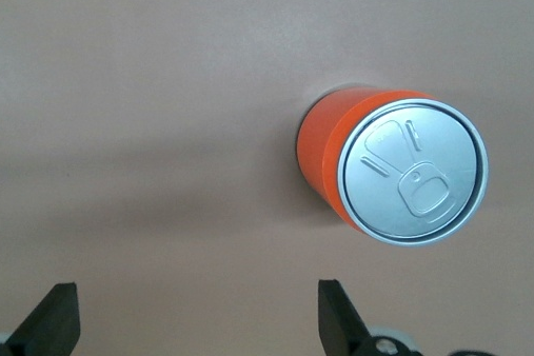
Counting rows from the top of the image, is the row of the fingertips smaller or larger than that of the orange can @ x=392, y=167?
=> larger
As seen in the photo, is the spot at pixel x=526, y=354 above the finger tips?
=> no
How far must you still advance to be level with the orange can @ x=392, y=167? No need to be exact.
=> ~27 centimetres
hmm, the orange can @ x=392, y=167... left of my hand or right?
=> right
